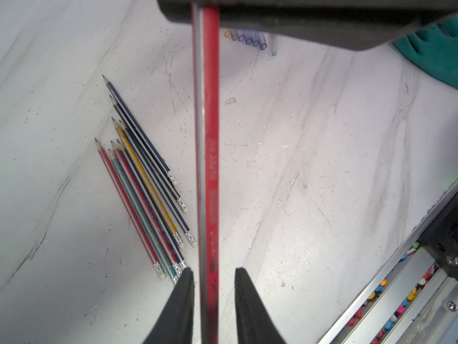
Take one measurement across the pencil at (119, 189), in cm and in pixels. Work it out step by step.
Physical span ≈ 18.4 cm
Edge pixels: (94, 139), (162, 275)
Span in pixels = √((162 − 94)² + (275 − 139)²) = 152 px
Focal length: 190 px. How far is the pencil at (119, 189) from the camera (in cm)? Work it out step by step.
Distance from the camera = focal length × physical span ÷ span in pixels = 190 × 18.4 ÷ 152 = 23.0 cm
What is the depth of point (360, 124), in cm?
28.8
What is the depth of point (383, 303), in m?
0.233
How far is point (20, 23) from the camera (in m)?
0.295
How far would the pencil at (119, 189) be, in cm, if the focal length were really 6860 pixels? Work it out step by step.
Distance from the camera = focal length × physical span ÷ span in pixels = 6860 × 18.4 ÷ 152 = 830.4 cm
